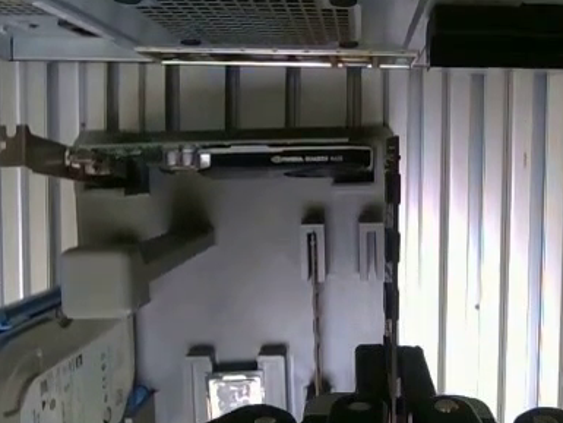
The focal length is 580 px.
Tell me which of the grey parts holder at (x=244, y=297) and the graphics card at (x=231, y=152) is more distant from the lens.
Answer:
The grey parts holder.
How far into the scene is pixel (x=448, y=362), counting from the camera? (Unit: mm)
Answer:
It's roughly 373 millimeters from the lens.
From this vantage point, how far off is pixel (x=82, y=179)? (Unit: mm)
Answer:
Its depth is about 323 millimeters.
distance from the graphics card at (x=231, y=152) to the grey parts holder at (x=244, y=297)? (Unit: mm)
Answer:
About 118 millimeters, straight-line.
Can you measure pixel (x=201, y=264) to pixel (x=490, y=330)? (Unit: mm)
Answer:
Looks like 192 millimeters.
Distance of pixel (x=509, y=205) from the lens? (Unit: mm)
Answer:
I'd estimate 357 millimeters.
